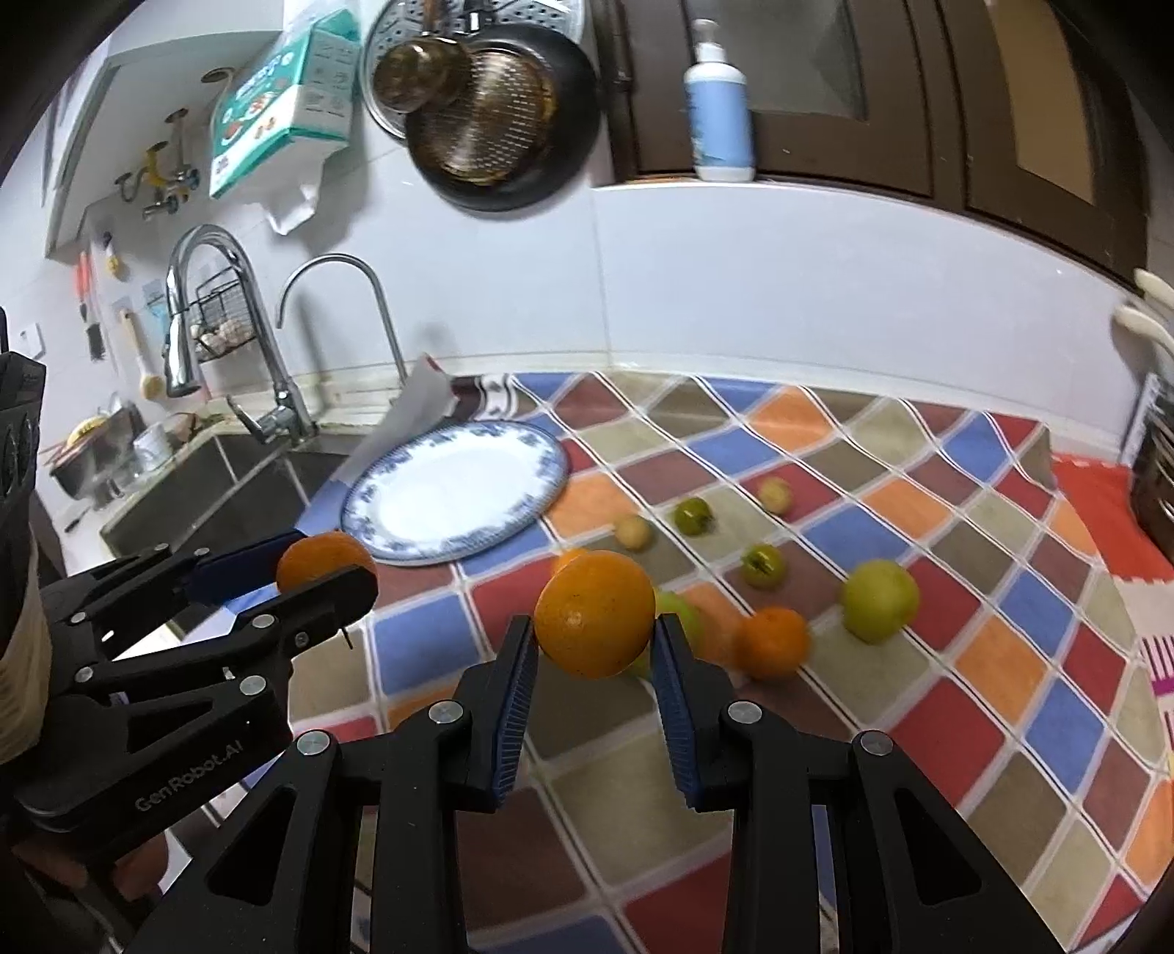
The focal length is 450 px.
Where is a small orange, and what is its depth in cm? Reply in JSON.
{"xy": [596, 607], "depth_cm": 10.6}
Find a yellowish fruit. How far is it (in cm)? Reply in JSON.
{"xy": [633, 531], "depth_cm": 31.0}
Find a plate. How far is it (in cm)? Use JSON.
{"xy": [458, 488], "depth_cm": 40.4}
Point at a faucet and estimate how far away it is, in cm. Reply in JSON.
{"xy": [291, 409], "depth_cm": 57.5}
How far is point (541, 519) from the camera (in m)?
0.357
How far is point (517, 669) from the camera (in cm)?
9.1
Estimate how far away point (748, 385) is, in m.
0.426
